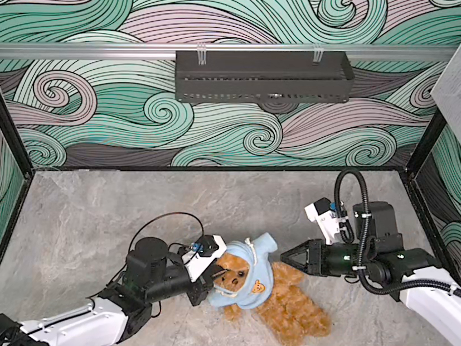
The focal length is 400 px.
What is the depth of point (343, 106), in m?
1.114
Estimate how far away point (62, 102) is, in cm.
109.8
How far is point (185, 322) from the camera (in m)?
0.921
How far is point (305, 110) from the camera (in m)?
1.129
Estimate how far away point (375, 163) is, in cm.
126.5
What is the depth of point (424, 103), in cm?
110.1
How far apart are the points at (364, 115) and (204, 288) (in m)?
0.725
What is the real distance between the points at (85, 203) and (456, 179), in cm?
101.5
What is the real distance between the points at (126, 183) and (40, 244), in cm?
29.4
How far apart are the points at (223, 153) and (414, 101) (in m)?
0.543
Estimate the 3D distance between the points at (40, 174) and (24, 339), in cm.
83.3
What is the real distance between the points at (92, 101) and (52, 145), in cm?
21.7
